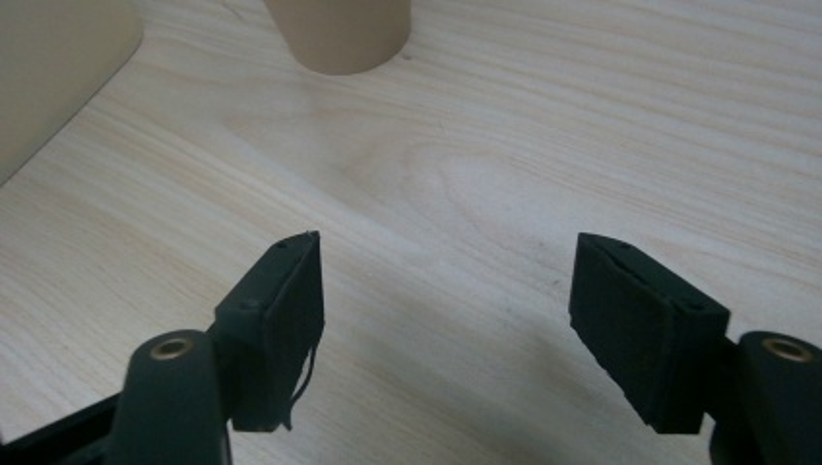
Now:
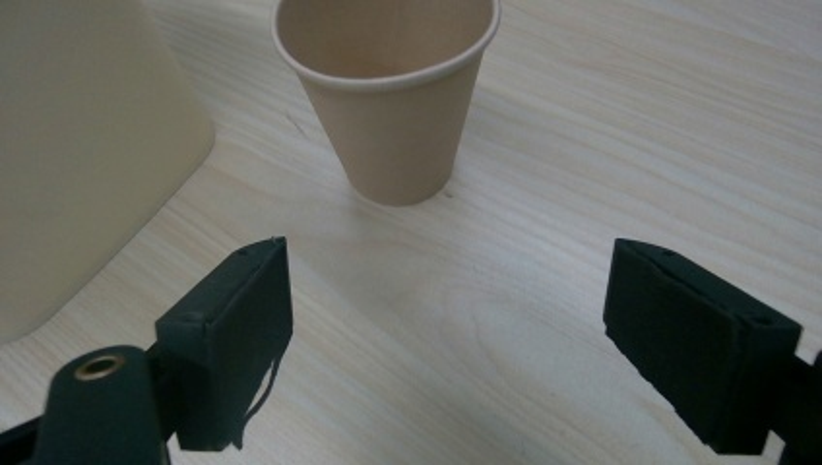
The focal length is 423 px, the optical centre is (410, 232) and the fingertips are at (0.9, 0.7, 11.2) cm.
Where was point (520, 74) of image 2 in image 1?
out of view
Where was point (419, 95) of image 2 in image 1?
out of view
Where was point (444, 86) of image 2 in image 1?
out of view
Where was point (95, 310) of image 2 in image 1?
[9, 218]
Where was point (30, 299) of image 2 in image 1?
out of view
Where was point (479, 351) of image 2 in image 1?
[450, 207]
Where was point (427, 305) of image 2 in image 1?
[387, 167]
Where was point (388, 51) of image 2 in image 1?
out of view
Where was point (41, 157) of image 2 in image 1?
out of view
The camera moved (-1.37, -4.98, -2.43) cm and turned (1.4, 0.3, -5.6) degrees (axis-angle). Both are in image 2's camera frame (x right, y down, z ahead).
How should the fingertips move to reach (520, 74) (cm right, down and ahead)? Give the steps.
Match in image 1: out of view, so can't triangulate
Depth by eye ≈ 23.4 cm
Right of the camera = (x - centre x) × depth / focal length = (520 - 410) × 23.4 / 423 = 6.1 cm
Down from the camera = (y - centre y) × depth / focal length = (74 - 232) × 23.4 / 423 = -8.7 cm
From the fingertips = (right, down, depth) - fingertips = (6.1, -8.7, 23.4) - (0.9, 0.7, 11.2) = (5.2, -9.4, 12.2) cm
Between the fingers? no
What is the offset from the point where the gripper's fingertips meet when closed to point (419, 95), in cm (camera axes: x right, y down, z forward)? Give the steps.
Match in image 1: out of view, so can't triangulate
Depth by eye ≈ 12.8 cm
Right of the camera = (x - centre x) × depth / focal length = (419 - 410) × 12.8 / 423 = 0.3 cm
Down from the camera = (y - centre y) × depth / focal length = (95 - 232) × 12.8 / 423 = -4.1 cm
From the fingertips = (right, down, depth) - fingertips = (0.3, -4.1, 12.8) - (0.9, 0.7, 11.2) = (-0.6, -4.8, 1.6) cm
Between the fingers? no
